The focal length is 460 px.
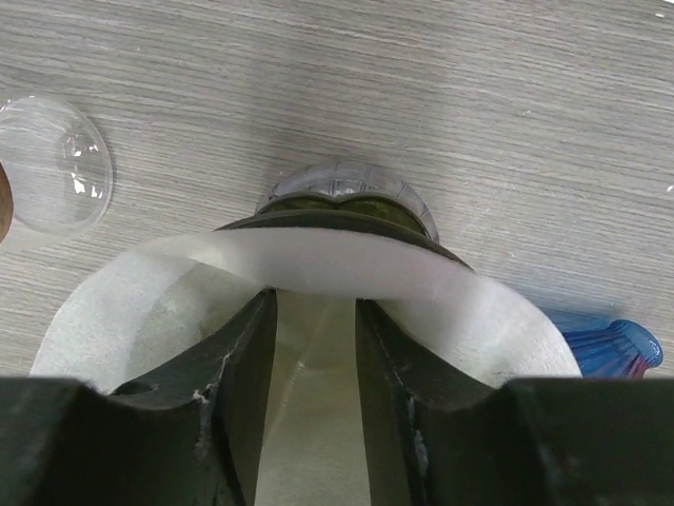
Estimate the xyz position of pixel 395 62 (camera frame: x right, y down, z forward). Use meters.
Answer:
(0.031, -0.102, 0.245)

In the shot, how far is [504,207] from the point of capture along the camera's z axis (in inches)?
10.48

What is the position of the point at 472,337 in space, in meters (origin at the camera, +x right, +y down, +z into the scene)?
(0.034, 0.021, 0.116)

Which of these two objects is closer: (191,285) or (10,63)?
(191,285)

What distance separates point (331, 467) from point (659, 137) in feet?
0.81

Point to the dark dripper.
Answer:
[341,206]

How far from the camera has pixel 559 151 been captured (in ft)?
0.84

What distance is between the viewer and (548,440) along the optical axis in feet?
0.11

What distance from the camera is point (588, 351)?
258 millimetres

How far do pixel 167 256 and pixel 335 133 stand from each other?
0.17 metres

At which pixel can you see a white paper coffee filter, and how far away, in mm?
(137,307), 108 mm

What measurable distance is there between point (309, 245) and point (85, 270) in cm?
23.6

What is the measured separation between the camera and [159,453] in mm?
49

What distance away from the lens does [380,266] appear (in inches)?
4.49

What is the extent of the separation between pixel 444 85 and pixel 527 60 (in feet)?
0.14

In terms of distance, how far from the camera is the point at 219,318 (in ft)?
0.40

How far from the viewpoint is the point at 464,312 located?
4.54 inches
